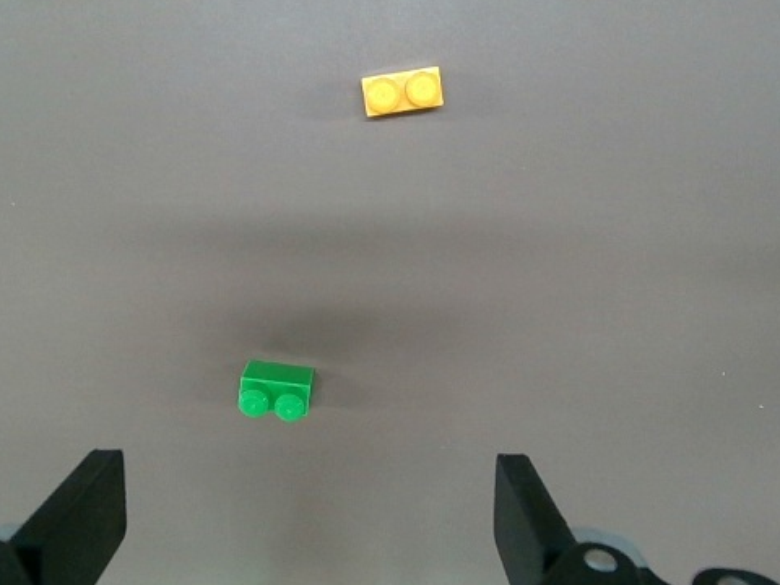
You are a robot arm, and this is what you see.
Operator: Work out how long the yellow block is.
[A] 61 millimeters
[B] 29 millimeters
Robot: A
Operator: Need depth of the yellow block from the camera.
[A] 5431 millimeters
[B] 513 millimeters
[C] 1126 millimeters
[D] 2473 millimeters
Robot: B
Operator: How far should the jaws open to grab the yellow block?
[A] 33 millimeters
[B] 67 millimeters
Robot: A
